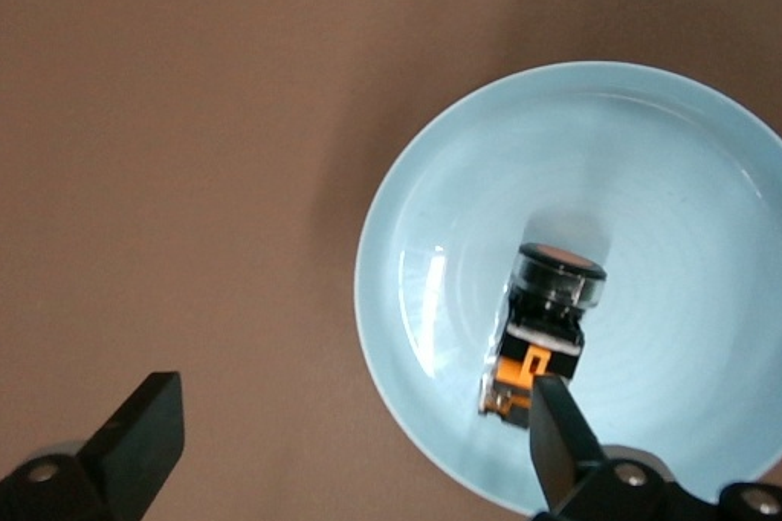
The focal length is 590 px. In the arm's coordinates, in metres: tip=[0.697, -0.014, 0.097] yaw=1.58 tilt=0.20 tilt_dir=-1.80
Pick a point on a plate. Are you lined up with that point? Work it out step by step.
Plate: pixel (625, 165)
Spot straight below the gripper: (413, 318)
Offset right in the picture ≈ 0.087 m
Offset up in the picture ≈ 0.065 m
Picture right, in the arm's axes = (cos(yaw), sin(yaw)) = (cos(1.58), sin(1.58)) = (-0.009, 1.000)
Picture up, in the arm's axes = (-sin(yaw), cos(yaw)) = (-1.000, -0.009)
Move = offset right × picture right + offset up × picture up = 0.087 × (-0.009, 1.000) + 0.065 × (-1.000, -0.009) = (-0.066, 0.086) m
Target = tip + move = (0.697, -0.014) + (-0.066, 0.086) = (0.631, 0.072) m
Distance to move = √((-0.066)² + 0.086²) = 0.108 m
Lined up (within 0.02 m)? 0.108 ≥ 0.02, so no
